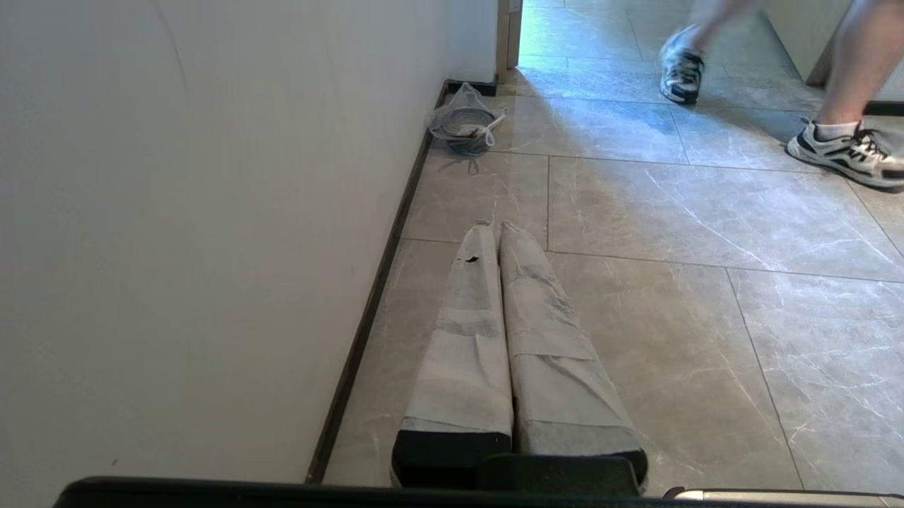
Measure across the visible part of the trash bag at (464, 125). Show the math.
Physical size ≈ 17.3 cm
Edge pixels: (449, 148), (482, 101)
Size in pixels = √((482 - 449)² + (148 - 101)²) = 57 px
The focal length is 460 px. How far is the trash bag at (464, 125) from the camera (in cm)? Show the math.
Depth = focal length · physical size / size in pixels = 460 · 17.3 / 57 = 139.6 cm
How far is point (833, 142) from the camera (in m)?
1.271
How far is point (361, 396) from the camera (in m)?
0.855
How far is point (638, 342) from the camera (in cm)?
92.2
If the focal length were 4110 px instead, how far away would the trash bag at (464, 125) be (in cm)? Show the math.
Depth = focal length · physical size / size in pixels = 4110 · 17.3 / 57 = 1247.4 cm
